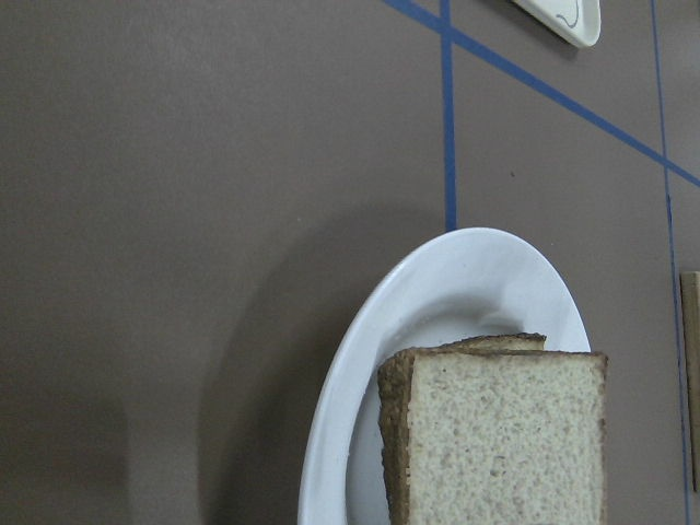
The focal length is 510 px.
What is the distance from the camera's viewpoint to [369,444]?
21.6 cm

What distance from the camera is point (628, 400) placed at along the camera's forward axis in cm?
43.7

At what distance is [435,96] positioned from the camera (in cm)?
28.3

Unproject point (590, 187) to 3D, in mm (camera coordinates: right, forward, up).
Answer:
(195, 414, 63)

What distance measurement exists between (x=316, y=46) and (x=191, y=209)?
99mm

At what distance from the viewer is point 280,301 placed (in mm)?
203

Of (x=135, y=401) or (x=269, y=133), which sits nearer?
(x=135, y=401)

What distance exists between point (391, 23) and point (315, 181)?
10.4 centimetres

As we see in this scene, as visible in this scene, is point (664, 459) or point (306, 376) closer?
point (306, 376)

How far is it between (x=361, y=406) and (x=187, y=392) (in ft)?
0.242

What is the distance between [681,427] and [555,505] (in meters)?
0.411

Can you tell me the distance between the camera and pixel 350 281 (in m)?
0.229

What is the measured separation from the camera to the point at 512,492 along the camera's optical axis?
21.1cm

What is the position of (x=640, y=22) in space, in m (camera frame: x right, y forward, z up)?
(0.306, 0.534, 0.257)

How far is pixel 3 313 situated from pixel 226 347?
0.070 m

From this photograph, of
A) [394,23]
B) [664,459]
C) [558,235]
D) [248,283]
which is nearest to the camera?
[248,283]

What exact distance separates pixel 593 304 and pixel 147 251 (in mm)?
351

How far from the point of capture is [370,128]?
0.806 ft

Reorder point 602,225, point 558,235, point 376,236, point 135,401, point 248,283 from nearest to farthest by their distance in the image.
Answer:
point 135,401 → point 248,283 → point 376,236 → point 558,235 → point 602,225

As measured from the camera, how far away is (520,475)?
21.4cm

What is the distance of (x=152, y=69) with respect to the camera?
176mm

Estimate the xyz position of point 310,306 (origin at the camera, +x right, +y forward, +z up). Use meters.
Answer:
(-0.017, 0.212, -0.017)
